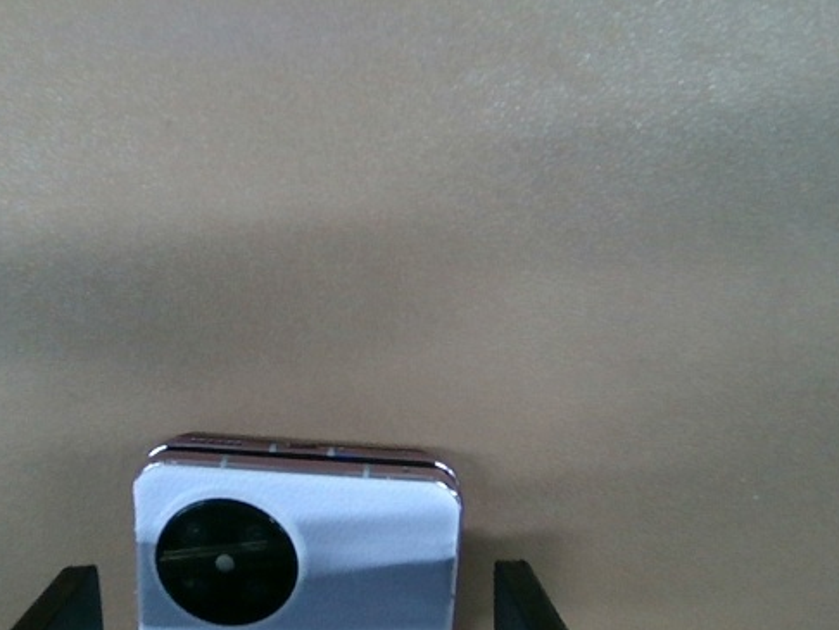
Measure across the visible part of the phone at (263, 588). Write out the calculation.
Physical span ≈ 7.0 cm
Edges: (138, 588), (454, 588)
Span in the image = 454 - 138 = 316 px
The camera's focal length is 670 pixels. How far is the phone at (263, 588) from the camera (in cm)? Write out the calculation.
Distance = focal length * physical span / span in the image = 670 * 7.0 / 316 = 14.8 cm
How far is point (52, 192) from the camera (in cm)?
14.8
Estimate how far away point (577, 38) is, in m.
0.13
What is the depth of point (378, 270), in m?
0.15
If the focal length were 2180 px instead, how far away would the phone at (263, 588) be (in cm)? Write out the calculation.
Distance = focal length * physical span / span in the image = 2180 * 7.0 / 316 = 48.3 cm
